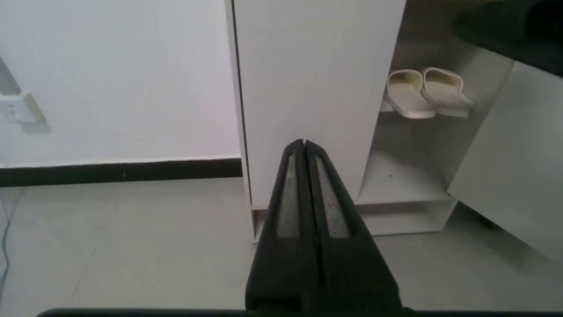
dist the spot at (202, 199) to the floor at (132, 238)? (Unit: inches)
That's roughly 8.2 inches.
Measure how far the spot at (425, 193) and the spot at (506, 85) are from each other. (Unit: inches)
They're about 11.3 inches apart.
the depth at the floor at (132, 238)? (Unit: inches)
About 29.9 inches from the camera.
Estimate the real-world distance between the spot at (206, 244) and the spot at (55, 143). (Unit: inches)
~20.5 inches
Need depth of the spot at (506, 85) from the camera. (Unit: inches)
Depth: 19.8 inches.
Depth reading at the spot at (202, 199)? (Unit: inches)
I'd say 33.7 inches.
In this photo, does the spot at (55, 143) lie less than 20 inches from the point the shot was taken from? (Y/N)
N
